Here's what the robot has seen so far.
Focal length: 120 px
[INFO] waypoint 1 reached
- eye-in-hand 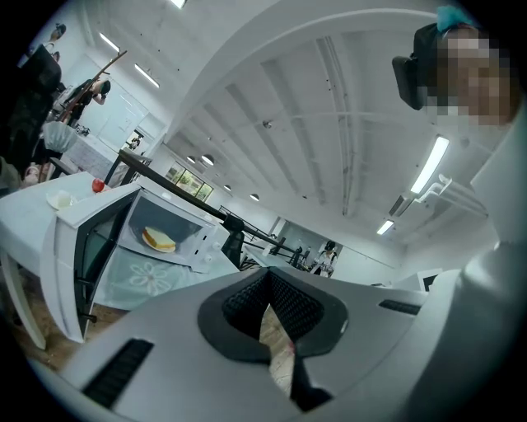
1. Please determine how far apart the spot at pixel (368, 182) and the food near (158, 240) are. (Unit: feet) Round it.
13 ft
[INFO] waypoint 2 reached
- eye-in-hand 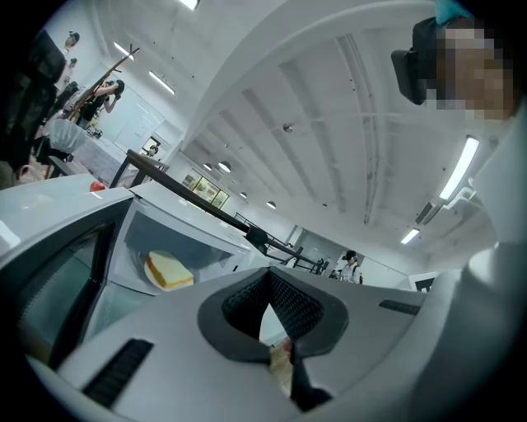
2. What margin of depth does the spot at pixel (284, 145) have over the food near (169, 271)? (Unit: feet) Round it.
10 ft
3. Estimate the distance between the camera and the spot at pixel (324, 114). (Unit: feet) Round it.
6 ft
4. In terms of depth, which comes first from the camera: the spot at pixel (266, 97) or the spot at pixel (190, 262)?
the spot at pixel (190, 262)
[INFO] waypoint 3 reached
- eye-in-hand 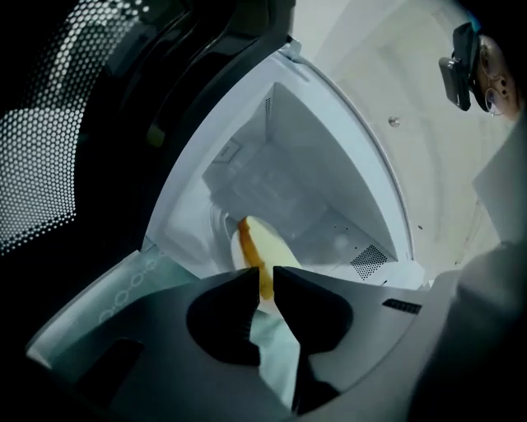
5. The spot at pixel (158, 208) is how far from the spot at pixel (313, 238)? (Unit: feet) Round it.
1 ft
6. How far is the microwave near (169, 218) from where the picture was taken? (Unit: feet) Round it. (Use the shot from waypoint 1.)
2 ft
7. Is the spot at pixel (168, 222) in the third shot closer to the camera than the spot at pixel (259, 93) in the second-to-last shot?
yes
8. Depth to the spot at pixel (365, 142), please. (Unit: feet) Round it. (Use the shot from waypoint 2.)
6 ft
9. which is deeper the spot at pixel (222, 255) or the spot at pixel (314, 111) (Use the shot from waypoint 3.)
the spot at pixel (222, 255)
